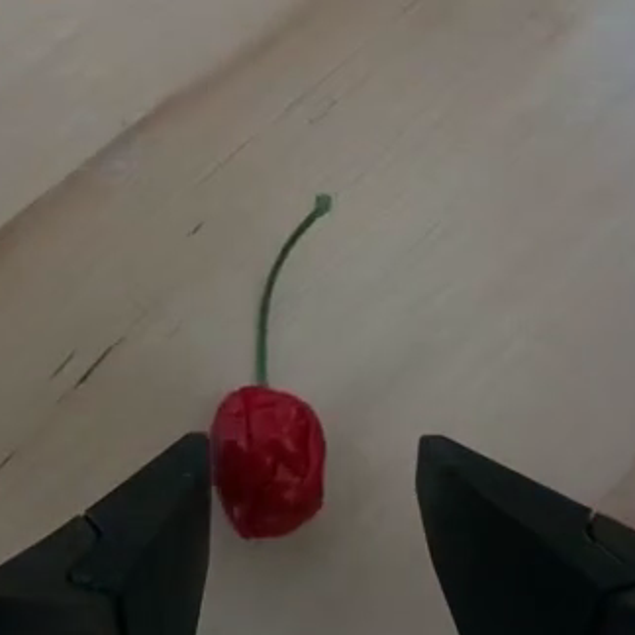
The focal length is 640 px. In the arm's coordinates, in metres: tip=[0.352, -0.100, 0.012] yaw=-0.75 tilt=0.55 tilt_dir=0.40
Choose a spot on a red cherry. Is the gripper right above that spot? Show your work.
Red cherry: pixel (269, 461)
Spot straight below the gripper: (312, 469)
Error right in the picture ≈ -0.008 m
Error up in the picture ≈ 0.001 m
Picture right, in the arm's axes = (cos(yaw), sin(yaw)) = (cos(-0.75), sin(-0.75)) = (0.732, -0.682)
Picture up, in the arm's axes = (-sin(yaw), cos(yaw)) = (0.682, 0.732)
Move = error right × picture right + error up × picture up = -0.008 × (0.732, -0.682) + 0.001 × (0.682, 0.732) = (-0.005, 0.006) m
Goal = tip + move = (0.352, -0.100) + (-0.005, 0.006) = (0.347, -0.094) m
Distance to move = √((-0.005)² + 0.006²) = 0.008 m
Lined up (within 0.02 m)? 0.008 < 0.02, so yes
